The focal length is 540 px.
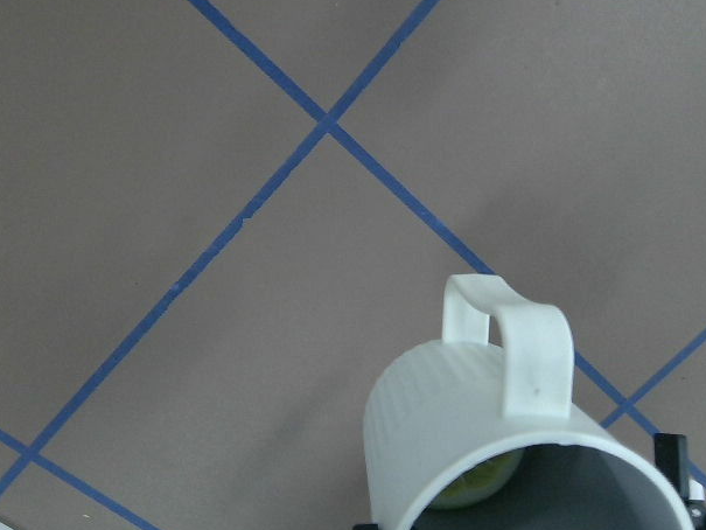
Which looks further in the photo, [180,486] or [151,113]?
[180,486]

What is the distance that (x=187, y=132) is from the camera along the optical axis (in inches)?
16.48

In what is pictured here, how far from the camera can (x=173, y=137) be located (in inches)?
16.47

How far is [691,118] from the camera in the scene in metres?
0.456

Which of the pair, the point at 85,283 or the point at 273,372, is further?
the point at 273,372

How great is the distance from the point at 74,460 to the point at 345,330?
274mm

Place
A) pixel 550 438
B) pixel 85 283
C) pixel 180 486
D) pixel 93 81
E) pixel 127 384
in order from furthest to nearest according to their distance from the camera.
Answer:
pixel 180 486 > pixel 127 384 > pixel 85 283 > pixel 93 81 > pixel 550 438

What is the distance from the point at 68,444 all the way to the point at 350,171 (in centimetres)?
35.0

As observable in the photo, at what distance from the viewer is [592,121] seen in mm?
448

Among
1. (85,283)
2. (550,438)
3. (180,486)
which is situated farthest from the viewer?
(180,486)

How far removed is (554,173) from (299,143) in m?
0.214

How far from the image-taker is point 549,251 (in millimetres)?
477

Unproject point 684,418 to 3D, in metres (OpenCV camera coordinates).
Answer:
(0.330, 0.153, 0.542)

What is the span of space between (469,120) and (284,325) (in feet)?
0.756

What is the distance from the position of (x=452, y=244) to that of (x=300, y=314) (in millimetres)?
144

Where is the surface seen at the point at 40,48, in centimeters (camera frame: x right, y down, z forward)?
(-22.8, -15.8, 39.1)

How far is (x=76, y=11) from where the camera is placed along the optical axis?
0.387m

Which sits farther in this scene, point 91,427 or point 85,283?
point 91,427

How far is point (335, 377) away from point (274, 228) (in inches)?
5.82

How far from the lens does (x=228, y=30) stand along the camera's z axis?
40.1 cm

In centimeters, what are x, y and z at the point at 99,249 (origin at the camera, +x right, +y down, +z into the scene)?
(-20.5, -1.3, 43.7)

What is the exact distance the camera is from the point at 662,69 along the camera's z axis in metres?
0.441

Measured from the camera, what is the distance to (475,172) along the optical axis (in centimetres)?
45.1
